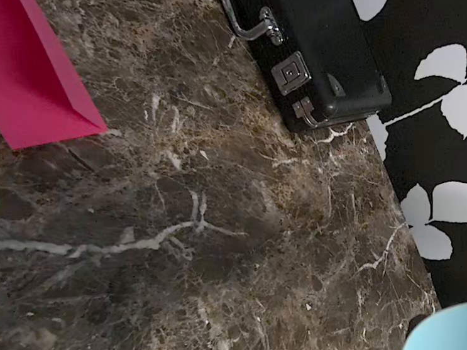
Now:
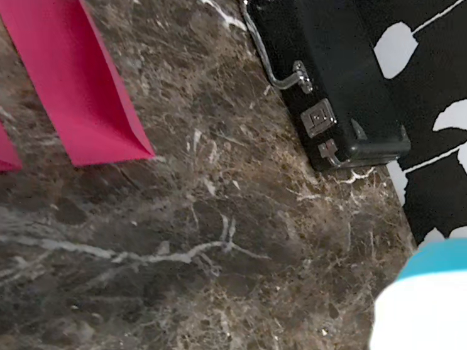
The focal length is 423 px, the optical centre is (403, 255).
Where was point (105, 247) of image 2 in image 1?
[59, 241]
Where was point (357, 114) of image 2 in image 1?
[334, 68]
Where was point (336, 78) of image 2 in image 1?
[308, 27]
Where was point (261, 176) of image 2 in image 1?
[231, 142]
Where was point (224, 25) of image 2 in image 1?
out of view
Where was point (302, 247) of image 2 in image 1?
[280, 218]
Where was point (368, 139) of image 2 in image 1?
[346, 95]
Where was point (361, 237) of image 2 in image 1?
[342, 201]
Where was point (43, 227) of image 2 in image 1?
out of view
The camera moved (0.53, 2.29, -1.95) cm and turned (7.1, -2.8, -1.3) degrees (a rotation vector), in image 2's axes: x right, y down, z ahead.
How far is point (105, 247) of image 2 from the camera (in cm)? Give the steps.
Same point in image 1: (59, 241)
Lens distortion: small
With the camera's turn undone = (59, 241) rotated by (-7.1, 2.8, 1.3) degrees = (91, 286)
Parallax in y = 286 - 247 = 39 px
Pixels from centre = 286 - 255 = 31 px
Depth = (focal length * move down - pixels from centre * move ahead) / parallax = (423 * 2.29 - 31 * (-1.95)) / 39 = (968.67 - (-60.45)) / 39 = 1029.12 / 39 = 26.4 cm
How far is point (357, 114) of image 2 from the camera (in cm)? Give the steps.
Same point in image 1: (334, 68)
Lens distortion: small, but non-square pixels can throw off triangulation
Estimated depth ~ 50.9 cm
